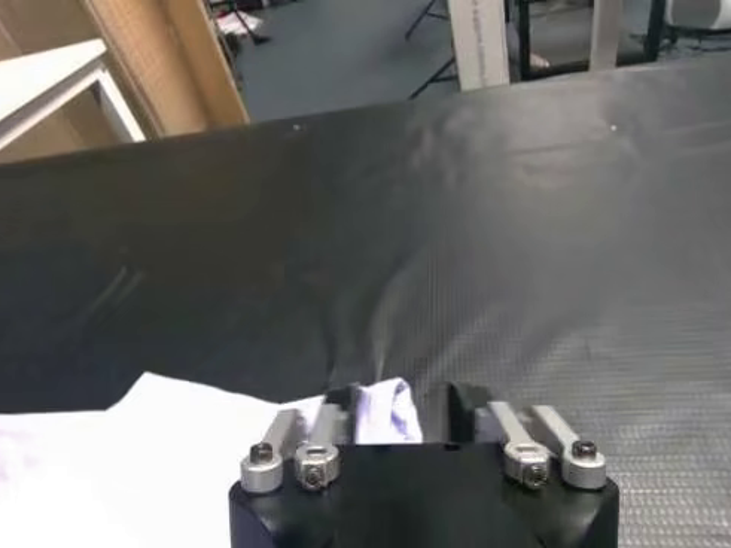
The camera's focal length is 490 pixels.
Q1. How far is the spot at pixel [37, 87] from where the picture was taken?
A1. 968mm

Q2. How far is the spot at pixel [206, 188] from where the picture was taken?
A2. 444mm

Q3. How far is the spot at pixel [112, 276] from where the picture was taken?
A3. 380mm

